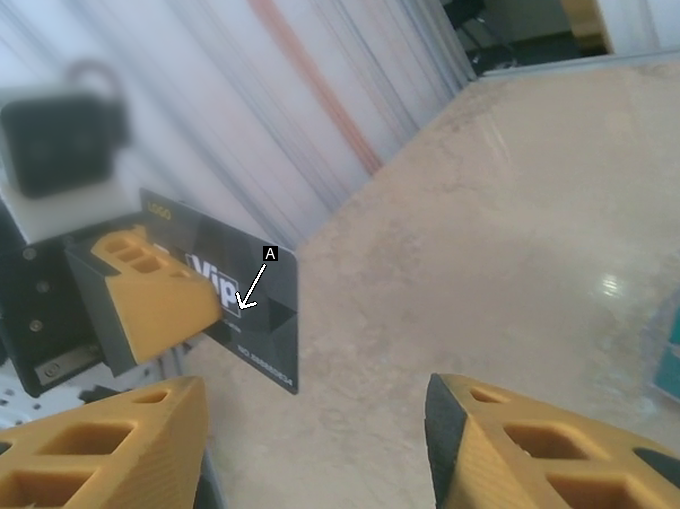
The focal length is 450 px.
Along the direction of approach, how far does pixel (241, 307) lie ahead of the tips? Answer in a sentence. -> Pixel (241, 307) lies ahead of the gripper tips, along the gripper axis, by 5.7 centimeters.
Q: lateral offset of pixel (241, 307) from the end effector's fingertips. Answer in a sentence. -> Relative to the jaws, the side-to-side position of pixel (241, 307) is 2.7 centimeters to the left.
